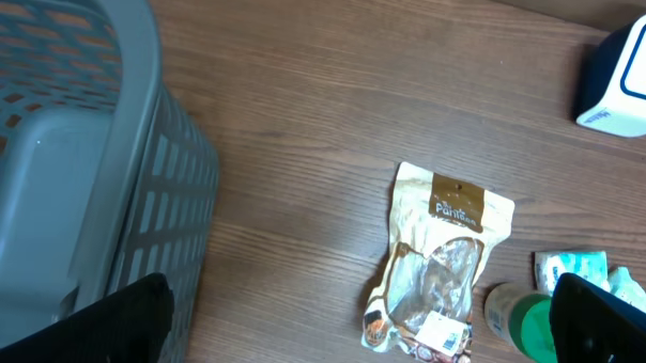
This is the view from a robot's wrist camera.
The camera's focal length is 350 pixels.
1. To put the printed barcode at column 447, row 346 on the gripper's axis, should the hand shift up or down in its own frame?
down
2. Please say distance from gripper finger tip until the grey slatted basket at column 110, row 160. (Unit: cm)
12.5 cm
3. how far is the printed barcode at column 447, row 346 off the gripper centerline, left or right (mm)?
right: 117 mm
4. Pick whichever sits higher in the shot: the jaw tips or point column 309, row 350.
the jaw tips
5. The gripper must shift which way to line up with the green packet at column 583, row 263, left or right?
right
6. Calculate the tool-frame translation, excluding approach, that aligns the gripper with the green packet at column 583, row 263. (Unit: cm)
right: 28.3 cm and down: 20.3 cm
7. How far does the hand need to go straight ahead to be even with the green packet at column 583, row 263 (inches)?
9.7 in
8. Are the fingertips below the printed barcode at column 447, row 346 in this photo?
no
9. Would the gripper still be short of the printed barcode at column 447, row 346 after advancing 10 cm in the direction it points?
yes
